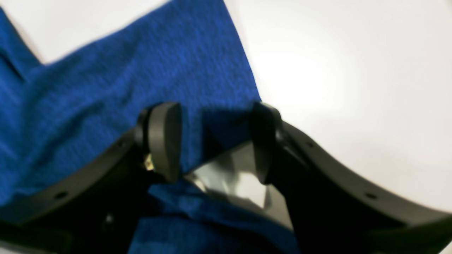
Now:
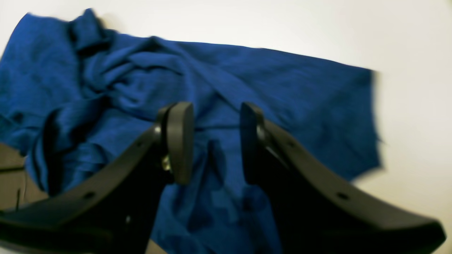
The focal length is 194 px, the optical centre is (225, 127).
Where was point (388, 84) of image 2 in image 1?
out of view
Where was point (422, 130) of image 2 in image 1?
out of view
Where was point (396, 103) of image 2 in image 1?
out of view
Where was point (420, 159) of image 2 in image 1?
out of view
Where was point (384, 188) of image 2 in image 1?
out of view
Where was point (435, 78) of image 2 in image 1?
out of view
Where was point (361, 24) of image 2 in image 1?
out of view
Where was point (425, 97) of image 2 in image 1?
out of view
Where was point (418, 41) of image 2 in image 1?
out of view
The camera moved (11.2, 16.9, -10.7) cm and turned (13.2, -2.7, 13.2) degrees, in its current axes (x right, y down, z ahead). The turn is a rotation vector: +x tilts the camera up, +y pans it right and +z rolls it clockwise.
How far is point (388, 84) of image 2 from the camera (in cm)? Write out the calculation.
In image 1: out of view, so can't triangulate
Estimated depth ~ 17.8 cm
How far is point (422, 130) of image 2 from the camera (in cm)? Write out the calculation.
In image 1: out of view, so can't triangulate
Estimated depth ~ 17.1 cm
